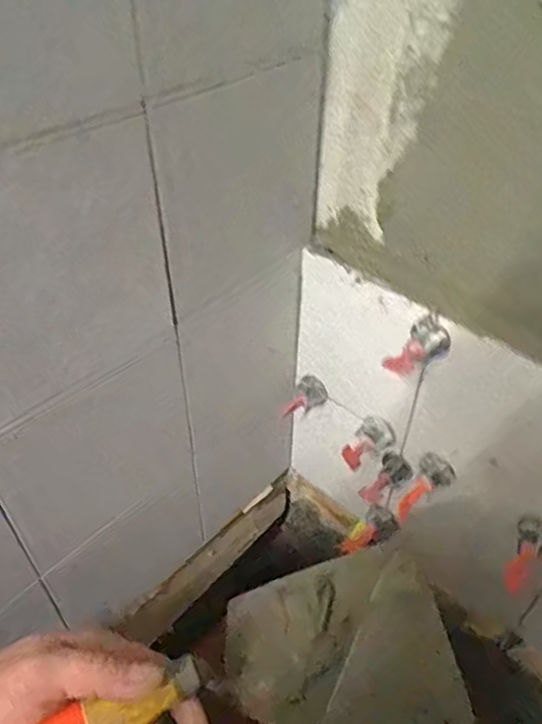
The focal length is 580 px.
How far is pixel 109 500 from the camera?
440 millimetres

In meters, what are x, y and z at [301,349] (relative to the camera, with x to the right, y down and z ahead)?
(0.029, -0.012, 0.548)

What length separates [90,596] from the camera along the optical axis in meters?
0.474

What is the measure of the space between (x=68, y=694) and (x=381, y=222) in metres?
0.362

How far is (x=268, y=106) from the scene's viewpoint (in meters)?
0.369

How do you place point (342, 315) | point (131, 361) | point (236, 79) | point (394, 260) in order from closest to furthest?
point (236, 79) < point (131, 361) < point (394, 260) < point (342, 315)

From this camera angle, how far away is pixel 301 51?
1.208 feet

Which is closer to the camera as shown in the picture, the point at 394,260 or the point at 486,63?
the point at 486,63

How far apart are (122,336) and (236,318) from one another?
0.118 m

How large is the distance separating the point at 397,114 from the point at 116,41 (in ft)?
0.625

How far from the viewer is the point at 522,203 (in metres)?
0.354

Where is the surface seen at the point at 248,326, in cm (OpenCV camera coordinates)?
(-1.9, -3.0, 48.7)

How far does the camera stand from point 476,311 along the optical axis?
402mm

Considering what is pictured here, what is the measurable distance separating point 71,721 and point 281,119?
377mm

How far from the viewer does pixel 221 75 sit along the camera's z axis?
0.322 metres

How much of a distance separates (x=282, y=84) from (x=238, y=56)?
0.160ft

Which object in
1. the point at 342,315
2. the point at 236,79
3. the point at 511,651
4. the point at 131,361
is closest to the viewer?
the point at 236,79

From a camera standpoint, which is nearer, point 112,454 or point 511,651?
point 112,454

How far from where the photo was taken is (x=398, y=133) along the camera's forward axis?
388 mm

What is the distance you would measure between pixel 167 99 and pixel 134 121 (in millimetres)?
24

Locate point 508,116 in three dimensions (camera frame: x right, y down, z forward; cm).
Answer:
(13.9, -14.3, 33.7)

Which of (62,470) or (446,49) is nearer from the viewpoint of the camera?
(446,49)

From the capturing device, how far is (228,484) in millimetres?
604
